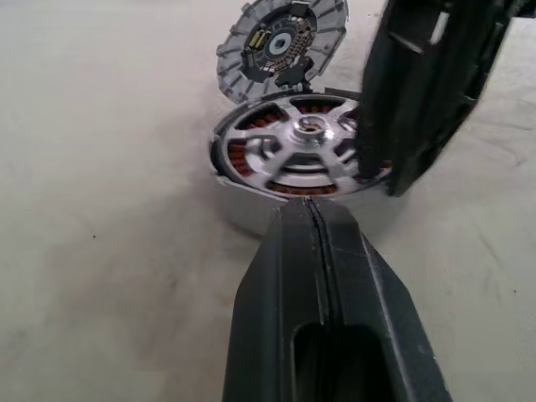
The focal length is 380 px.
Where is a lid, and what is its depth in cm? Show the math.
Location: (284, 41)
Edge pixels: (241, 15), (326, 67)
Size in pixels = √((326 − 241)² + (67 − 15)²) = 100 px
Actual size ≈ 5.6 cm
Distance from the camera = focal length × actual size ÷ size in pixels = 380 × 5.6 ÷ 100 = 21.3 cm
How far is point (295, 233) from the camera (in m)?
0.073
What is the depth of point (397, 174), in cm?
13.6
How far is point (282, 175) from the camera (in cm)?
15.5
